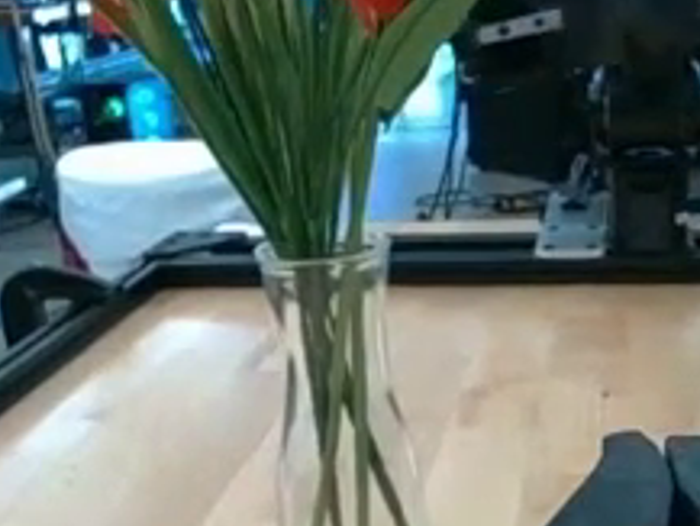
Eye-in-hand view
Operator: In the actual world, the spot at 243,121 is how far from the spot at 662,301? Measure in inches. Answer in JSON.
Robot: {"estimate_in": 17.2}
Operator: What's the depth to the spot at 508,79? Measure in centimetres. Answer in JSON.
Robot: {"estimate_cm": 59.2}
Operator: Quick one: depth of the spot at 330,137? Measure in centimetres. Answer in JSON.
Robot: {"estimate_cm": 33.0}
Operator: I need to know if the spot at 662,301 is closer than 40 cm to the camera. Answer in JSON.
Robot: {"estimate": false}
